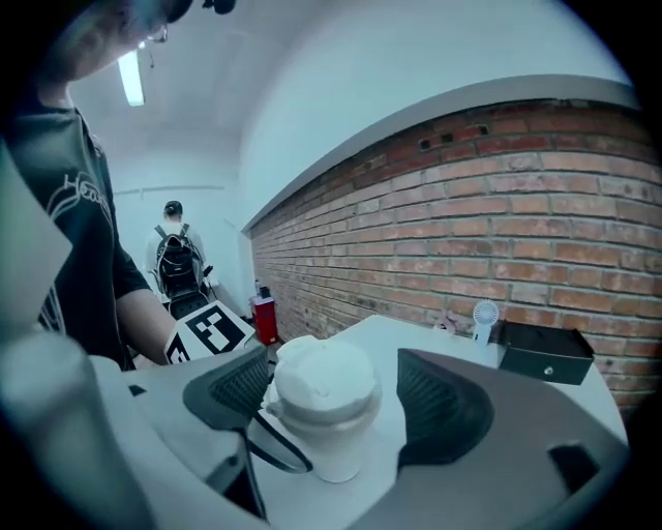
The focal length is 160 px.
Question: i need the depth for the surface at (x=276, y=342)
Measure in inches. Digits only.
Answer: 65.7

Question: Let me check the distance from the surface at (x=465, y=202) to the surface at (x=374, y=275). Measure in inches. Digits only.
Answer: 16.1

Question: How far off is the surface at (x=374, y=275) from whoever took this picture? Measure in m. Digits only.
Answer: 0.621

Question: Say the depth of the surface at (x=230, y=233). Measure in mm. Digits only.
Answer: 1994

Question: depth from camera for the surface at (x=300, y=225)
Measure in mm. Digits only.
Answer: 1016

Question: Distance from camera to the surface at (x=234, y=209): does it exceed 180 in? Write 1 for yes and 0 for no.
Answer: 0

